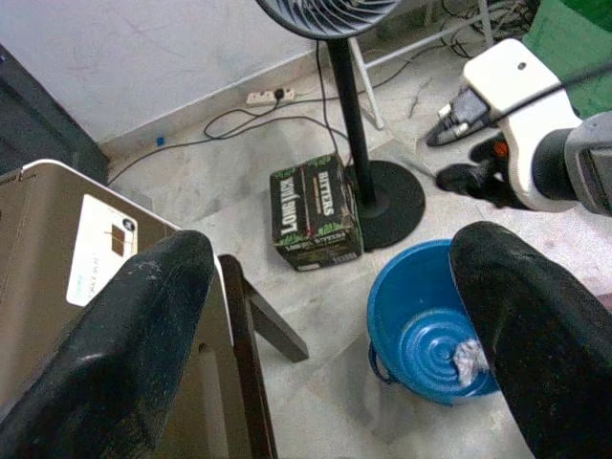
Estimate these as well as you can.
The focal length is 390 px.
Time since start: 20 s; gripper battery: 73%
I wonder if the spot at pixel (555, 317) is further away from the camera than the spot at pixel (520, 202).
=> No.
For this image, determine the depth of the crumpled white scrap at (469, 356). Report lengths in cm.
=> 76.9 cm.
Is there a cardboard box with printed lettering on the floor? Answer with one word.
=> Yes
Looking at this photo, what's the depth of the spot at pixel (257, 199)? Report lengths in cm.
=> 114.1 cm.
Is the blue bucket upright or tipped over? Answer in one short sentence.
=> The blue bucket is standing upright.
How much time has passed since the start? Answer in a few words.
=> 20 seconds
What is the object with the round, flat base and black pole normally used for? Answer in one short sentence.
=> It is a fan, used to blow air and keep people cool.
